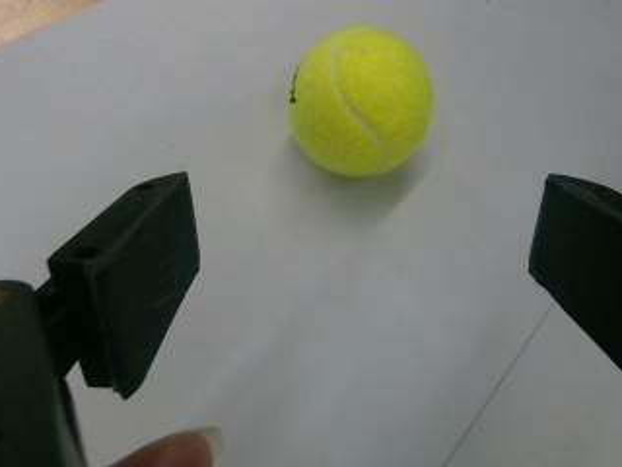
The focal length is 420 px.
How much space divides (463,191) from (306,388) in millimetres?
128

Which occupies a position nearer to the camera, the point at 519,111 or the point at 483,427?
the point at 483,427

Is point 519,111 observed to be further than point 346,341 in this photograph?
Yes

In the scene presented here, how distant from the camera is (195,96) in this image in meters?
0.233

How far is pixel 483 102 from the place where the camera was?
0.816 feet

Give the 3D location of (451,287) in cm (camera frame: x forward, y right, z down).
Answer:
(19.6, 6.7, 2.5)

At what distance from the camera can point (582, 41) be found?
281 millimetres

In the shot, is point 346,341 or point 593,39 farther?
point 593,39

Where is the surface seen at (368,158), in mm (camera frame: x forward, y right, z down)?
(182, 25, -32)

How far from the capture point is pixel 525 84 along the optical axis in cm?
25.9

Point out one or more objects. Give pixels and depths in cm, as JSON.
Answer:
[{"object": "tennis ball", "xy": [360, 98], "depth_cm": 16.8}]

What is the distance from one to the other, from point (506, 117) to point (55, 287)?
9.76 inches

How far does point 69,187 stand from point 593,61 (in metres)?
0.328

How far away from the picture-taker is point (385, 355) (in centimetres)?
18.0

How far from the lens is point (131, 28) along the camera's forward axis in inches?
9.92

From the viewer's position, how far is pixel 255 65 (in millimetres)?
246

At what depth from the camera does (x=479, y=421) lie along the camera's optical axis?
0.171m
